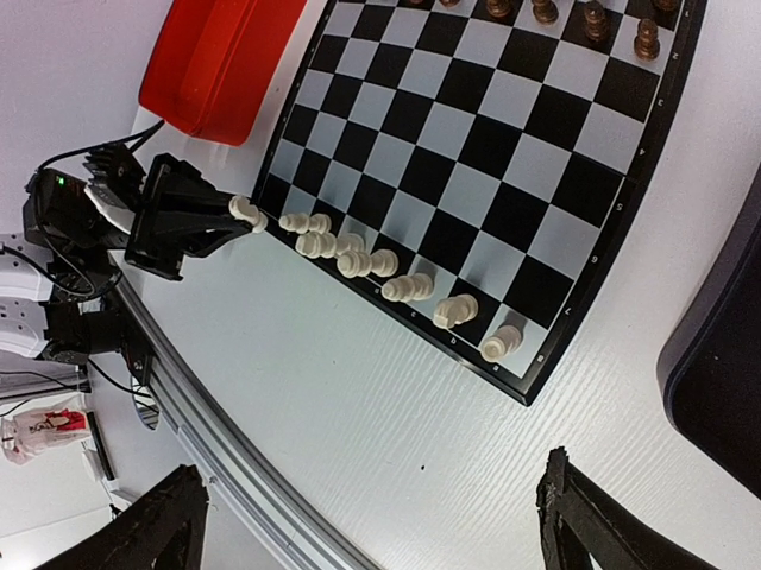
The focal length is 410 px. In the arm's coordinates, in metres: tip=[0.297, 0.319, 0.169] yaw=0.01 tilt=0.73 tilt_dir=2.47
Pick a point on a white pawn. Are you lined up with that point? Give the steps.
White pawn: at (503, 343)
Spot straight below the gripper: (524, 367)
Gap right in the picture ≈ -0.004 m
Gap up in the picture ≈ 0.018 m
Picture right, in the arm's axes = (cos(yaw), sin(yaw)) = (cos(0.01), sin(0.01)) = (1.000, 0.010)
Picture up, in the arm's axes = (-sin(yaw), cos(yaw)) = (-0.010, 1.000)
Move = gap right × picture right + gap up × picture up = -0.004 × (1.000, 0.010) + 0.018 × (-0.010, 1.000) = (-0.004, 0.018) m
Target = tip + move = (0.297, 0.319) + (-0.004, 0.018) = (0.293, 0.337) m
Distance to move = √((-0.004)² + 0.018²) = 0.018 m
Lined up (within 0.02 m)? 0.018 < 0.02, so yes
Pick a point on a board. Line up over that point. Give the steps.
Board: at (488, 147)
Spot straight below the gripper: (524, 367)
Gap right in the picture ≈ -0.018 m
Gap up in the picture ≈ 0.129 m
Picture right, in the arm's axes = (cos(yaw), sin(yaw)) = (cos(0.01), sin(0.01)) = (1.000, 0.010)
Picture up, in the arm's axes = (-sin(yaw), cos(yaw)) = (-0.010, 1.000)
Move = gap right × picture right + gap up × picture up = -0.018 × (1.000, 0.010) + 0.129 × (-0.010, 1.000) = (-0.019, 0.129) m
Target = tip + move = (0.297, 0.319) + (-0.019, 0.129) = (0.278, 0.448) m
Distance to move = √((-0.019)² + 0.129²) = 0.130 m
Lined up already (within 0.02 m)? 0.130 ≥ 0.02, so no
